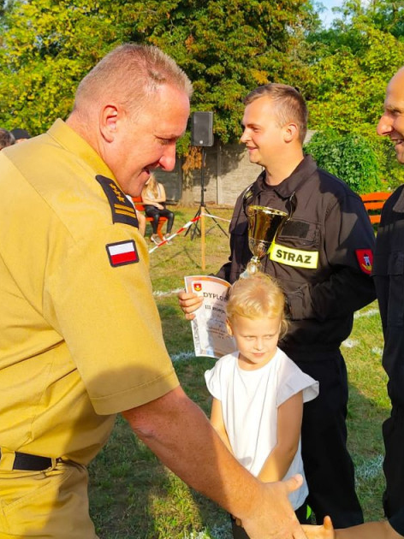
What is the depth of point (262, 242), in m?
3.258
